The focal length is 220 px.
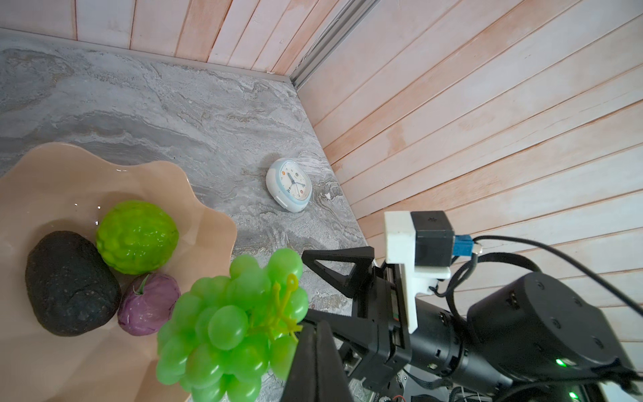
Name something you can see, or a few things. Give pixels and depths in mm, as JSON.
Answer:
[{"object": "small white clock", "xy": [290, 185], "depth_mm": 442}]

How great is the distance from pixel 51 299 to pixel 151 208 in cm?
9.6

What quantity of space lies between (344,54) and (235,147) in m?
0.38

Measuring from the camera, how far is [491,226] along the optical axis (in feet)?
1.76

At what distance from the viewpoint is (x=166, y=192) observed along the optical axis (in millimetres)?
264

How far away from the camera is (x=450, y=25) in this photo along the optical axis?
0.46 m

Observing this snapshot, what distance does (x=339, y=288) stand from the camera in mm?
251

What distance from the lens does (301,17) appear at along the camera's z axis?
0.48 m

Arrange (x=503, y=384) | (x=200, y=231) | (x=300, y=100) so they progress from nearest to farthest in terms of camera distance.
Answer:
(x=503, y=384)
(x=200, y=231)
(x=300, y=100)

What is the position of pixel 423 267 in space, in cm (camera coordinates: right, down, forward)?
(7.7, 4.1, 16.1)

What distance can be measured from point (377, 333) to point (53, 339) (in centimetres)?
28.5

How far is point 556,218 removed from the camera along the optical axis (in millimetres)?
471

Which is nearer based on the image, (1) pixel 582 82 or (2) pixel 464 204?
(1) pixel 582 82

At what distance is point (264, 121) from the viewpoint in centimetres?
50.2

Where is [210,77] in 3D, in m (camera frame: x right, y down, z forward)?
(-0.203, -0.232, 0.434)

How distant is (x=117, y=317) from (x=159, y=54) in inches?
15.29

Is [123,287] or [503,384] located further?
[123,287]

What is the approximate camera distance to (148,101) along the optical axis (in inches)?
13.35
